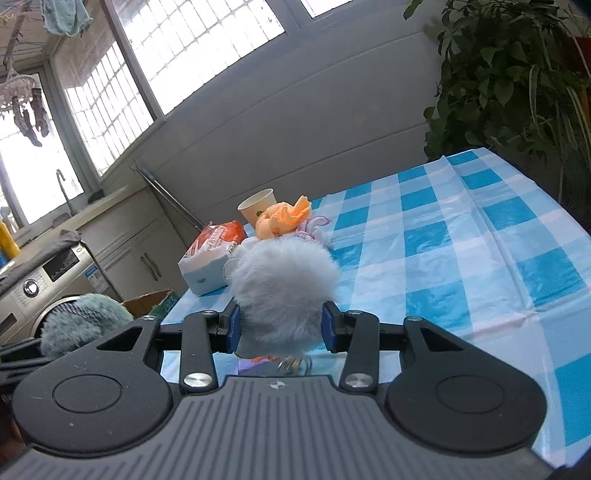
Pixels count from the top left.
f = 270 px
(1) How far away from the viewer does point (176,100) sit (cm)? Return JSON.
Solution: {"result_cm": 107.7}
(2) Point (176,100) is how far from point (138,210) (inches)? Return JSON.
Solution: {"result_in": 21.7}
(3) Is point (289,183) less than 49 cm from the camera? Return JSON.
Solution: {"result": false}
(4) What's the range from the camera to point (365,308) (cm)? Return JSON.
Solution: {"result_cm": 24.0}
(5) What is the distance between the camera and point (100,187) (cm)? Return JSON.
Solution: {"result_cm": 152.1}
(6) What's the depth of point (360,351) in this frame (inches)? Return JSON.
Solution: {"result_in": 2.7}
